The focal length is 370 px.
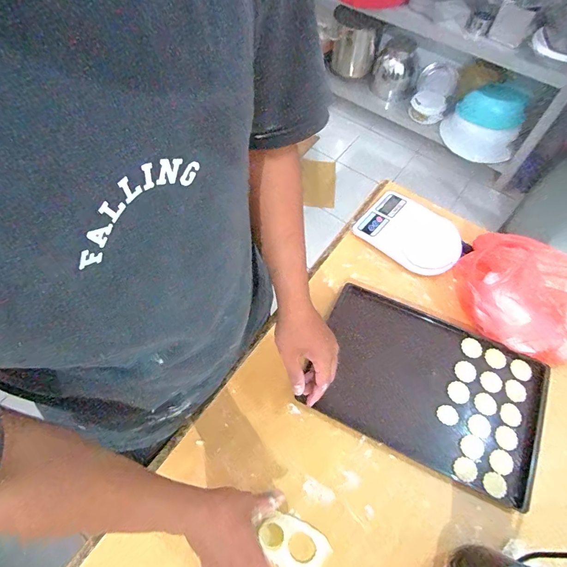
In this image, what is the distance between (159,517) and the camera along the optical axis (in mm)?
419

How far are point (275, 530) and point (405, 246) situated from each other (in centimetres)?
53.6

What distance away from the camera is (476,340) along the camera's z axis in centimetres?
65.4

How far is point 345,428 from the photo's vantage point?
1.952 feet

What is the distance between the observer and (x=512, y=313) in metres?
0.604

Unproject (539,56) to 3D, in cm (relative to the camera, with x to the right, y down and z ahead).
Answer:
(95.5, -84.7, 136.8)

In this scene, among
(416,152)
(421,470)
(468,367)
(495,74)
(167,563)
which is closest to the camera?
(167,563)

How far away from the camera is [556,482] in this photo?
0.569 meters

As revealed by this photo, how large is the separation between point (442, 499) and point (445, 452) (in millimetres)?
65

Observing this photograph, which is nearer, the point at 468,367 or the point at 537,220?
the point at 468,367

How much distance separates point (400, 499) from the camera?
0.548m

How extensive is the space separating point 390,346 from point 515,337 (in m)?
0.204

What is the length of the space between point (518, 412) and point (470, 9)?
4.925 ft

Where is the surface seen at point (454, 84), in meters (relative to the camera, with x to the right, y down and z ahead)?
(0.774, -0.902, 1.667)

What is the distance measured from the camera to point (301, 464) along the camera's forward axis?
56.9cm

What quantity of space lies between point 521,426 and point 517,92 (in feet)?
4.856

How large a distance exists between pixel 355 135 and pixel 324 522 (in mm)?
1806

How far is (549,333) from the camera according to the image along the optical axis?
58.9 centimetres

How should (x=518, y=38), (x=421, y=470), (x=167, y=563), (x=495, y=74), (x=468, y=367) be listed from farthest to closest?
(x=495, y=74) → (x=518, y=38) → (x=468, y=367) → (x=421, y=470) → (x=167, y=563)

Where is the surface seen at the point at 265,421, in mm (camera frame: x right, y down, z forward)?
(-30, 225, 597)

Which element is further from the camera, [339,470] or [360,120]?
[360,120]

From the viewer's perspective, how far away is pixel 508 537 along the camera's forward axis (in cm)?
52.7

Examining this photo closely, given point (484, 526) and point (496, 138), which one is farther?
point (496, 138)
